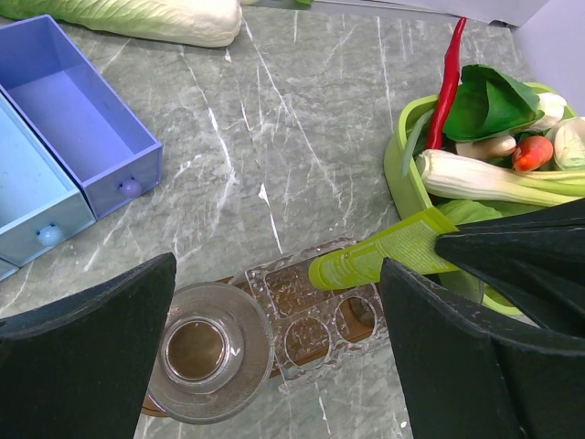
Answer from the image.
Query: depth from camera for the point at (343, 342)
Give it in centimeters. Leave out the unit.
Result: 28.1
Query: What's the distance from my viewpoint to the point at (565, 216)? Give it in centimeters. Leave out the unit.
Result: 14.1
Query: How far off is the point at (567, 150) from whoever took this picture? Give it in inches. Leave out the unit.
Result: 19.2
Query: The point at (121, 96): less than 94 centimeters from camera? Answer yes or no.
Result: yes
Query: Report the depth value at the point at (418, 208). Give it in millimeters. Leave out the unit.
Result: 407
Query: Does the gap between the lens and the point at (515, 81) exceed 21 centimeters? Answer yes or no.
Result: yes
